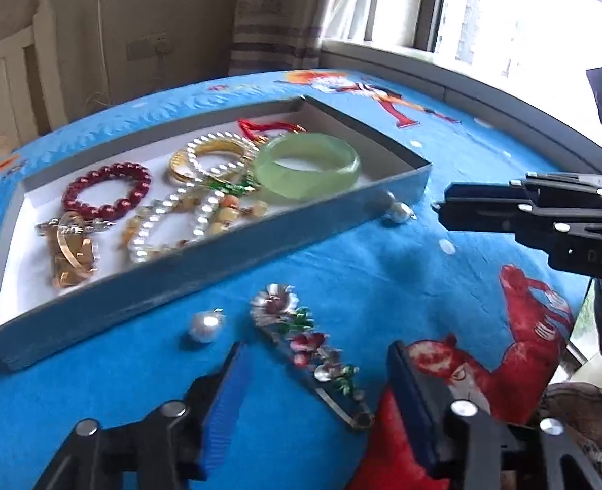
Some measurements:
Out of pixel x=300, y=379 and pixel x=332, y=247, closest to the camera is pixel x=300, y=379.
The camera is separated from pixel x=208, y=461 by 2.4 in.
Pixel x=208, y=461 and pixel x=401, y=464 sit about 3.0 in from each other.
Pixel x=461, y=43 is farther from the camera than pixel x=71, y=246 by 26.2 in.
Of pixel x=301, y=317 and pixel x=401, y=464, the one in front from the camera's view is pixel x=401, y=464.
